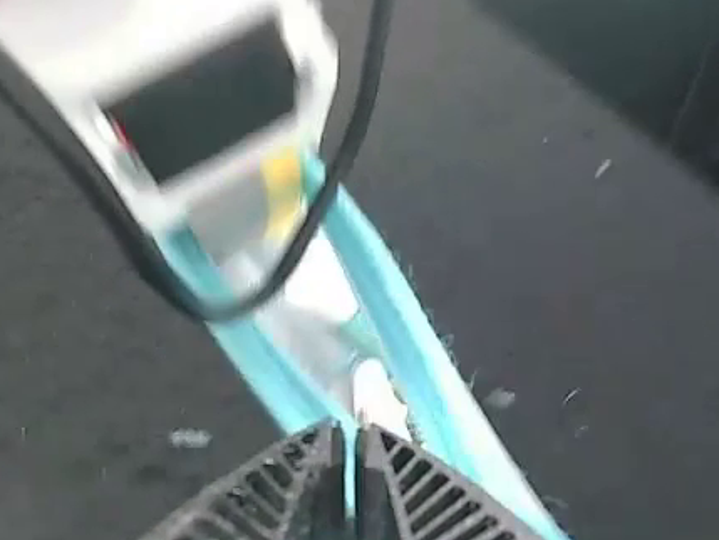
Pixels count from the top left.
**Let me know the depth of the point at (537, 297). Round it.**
39 centimetres

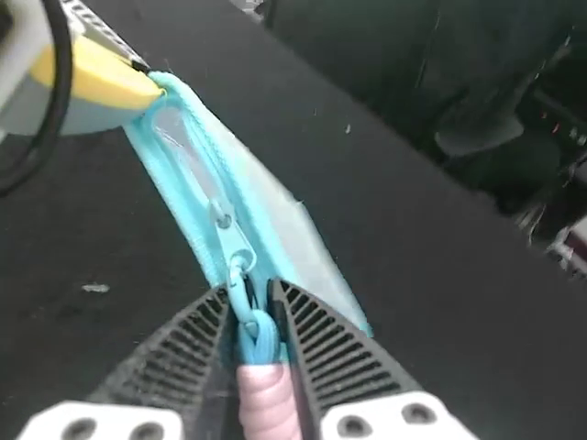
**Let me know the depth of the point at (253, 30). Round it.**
52 centimetres

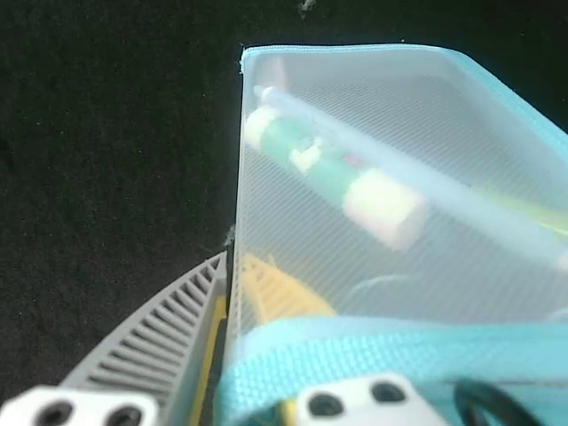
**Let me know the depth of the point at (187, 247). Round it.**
25 centimetres

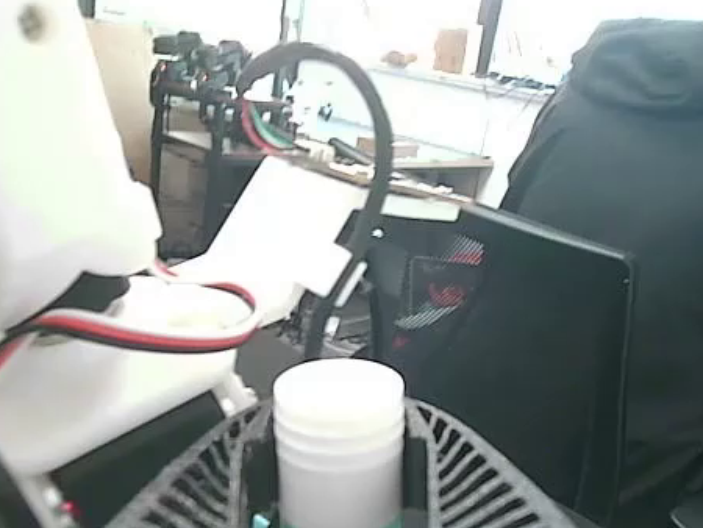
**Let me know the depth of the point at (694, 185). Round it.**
62 centimetres

